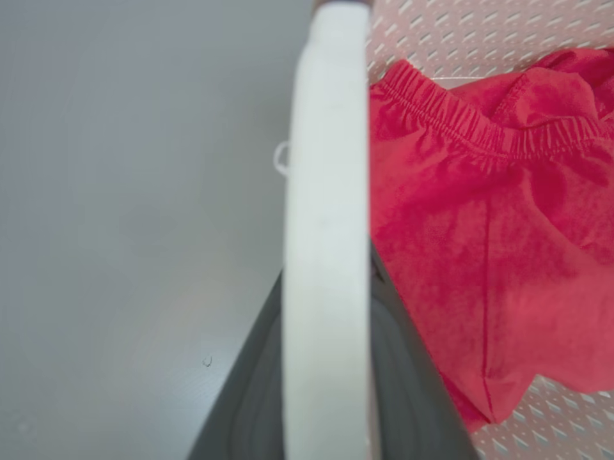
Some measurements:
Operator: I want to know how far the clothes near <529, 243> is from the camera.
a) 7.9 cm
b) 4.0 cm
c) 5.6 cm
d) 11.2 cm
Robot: d
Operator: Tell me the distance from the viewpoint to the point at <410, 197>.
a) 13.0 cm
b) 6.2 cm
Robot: a
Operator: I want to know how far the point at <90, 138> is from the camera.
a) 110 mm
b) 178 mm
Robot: b
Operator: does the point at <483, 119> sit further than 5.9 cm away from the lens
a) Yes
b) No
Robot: a
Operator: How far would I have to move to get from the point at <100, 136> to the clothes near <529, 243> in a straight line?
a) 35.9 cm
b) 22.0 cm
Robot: b
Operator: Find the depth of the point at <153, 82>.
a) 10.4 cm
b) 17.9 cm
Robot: b
